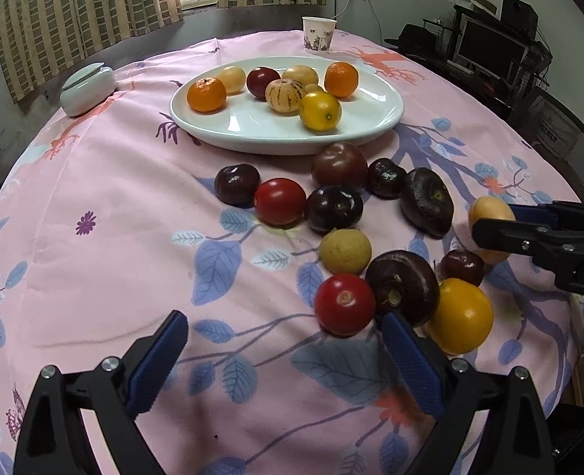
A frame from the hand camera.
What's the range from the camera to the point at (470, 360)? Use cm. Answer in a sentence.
The point at (470, 360) has a depth from the camera of 10.5 centimeters.

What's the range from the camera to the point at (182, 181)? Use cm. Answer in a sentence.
The point at (182, 181) has a depth from the camera of 18.7 centimeters.

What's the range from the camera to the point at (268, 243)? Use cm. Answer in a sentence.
The point at (268, 243) has a depth from the camera of 15.4 centimeters.

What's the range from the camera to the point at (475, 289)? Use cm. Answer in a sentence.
The point at (475, 289) has a depth from the camera of 10.4 centimeters.

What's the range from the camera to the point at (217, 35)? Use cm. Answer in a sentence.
The point at (217, 35) has a depth from the camera of 82.4 centimeters.

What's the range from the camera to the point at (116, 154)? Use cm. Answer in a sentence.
The point at (116, 154) has a depth from the camera of 22.1 centimeters.

